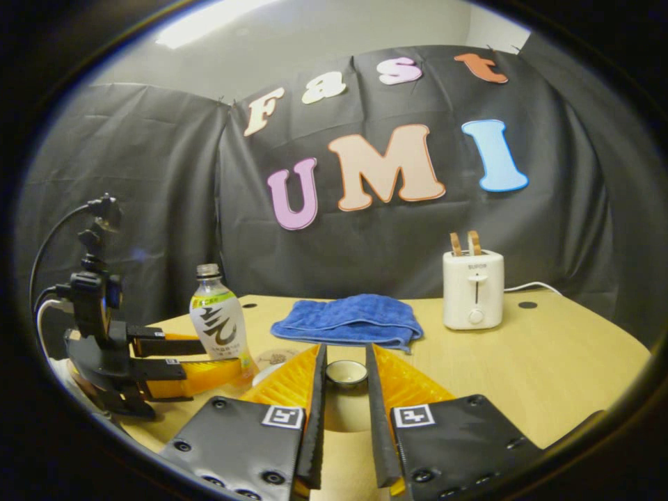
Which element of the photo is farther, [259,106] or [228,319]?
[259,106]

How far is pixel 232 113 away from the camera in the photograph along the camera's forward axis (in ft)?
3.740

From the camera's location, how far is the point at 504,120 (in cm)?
45.7

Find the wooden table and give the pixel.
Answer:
[563,361]

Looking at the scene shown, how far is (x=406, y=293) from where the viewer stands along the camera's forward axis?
704 millimetres

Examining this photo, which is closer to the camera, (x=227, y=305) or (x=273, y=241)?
(x=227, y=305)

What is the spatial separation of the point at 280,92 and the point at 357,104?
58.1cm

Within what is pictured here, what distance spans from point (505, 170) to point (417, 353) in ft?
2.089

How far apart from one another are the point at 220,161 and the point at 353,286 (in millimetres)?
1125

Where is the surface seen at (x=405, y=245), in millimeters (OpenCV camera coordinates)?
(233, -17, 694)

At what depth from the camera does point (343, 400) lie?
9.0 centimetres

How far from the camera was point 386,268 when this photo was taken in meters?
0.732

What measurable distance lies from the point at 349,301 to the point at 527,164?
714 millimetres

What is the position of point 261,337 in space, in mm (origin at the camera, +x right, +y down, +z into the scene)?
(-169, 224, 455)

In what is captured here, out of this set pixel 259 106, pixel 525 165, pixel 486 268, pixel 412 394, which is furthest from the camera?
pixel 259 106

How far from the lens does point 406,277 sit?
702mm

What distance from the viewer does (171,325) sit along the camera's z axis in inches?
20.13

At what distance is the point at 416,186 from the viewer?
2.152ft
